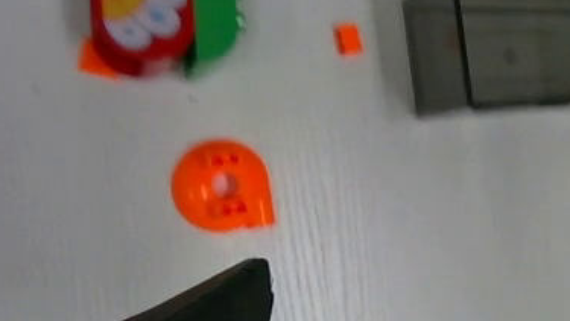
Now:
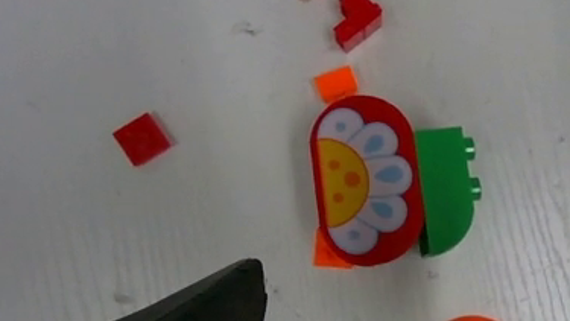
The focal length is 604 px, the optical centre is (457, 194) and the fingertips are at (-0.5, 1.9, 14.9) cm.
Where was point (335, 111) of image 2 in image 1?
out of view
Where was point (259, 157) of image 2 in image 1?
out of view
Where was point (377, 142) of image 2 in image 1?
out of view
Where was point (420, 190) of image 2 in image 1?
[192, 10]
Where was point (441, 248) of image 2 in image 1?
[205, 68]
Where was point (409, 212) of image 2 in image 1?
[181, 24]
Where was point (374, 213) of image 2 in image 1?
[149, 17]
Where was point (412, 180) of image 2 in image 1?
out of view
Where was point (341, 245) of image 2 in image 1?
[115, 37]
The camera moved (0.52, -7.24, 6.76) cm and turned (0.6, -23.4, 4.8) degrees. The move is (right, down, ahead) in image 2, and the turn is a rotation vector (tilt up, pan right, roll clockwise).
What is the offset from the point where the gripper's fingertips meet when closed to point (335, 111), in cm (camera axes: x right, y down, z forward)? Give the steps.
Same point in image 1: out of view, so can't triangulate
Depth ~ 22.2 cm
Right of the camera = (x - centre x) * depth / focal length = (335 - 457) * 22.2 / 604 = -4.5 cm
Down from the camera = (y - centre y) * depth / focal length = (111 - 194) * 22.2 / 604 = -3.1 cm
From the fingertips = (right, down, depth) - fingertips = (-4.5, -3.1, 22.2) - (-0.5, 1.9, 14.9) = (-4.0, -5.0, 7.3) cm
Between the fingers? no
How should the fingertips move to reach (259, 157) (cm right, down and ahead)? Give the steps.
Same point in image 1: out of view, so can't triangulate
Depth ~ 24.8 cm
Right of the camera = (x - centre x) * depth / focal length = (259 - 457) * 24.8 / 604 = -8.1 cm
Down from the camera = (y - centre y) * depth / focal length = (157 - 194) * 24.8 / 604 = -1.5 cm
From the fingertips = (right, down, depth) - fingertips = (-8.1, -1.5, 24.8) - (-0.5, 1.9, 14.9) = (-7.6, -3.4, 9.9) cm
Between the fingers? no
